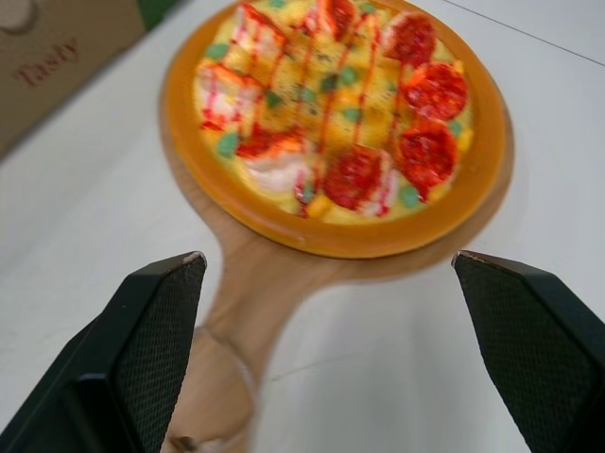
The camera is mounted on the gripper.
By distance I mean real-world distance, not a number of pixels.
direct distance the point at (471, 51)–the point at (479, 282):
6.9 inches.
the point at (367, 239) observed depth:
6.4 inches.
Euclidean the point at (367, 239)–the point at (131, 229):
4.5 inches.
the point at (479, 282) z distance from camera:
3.6 inches.
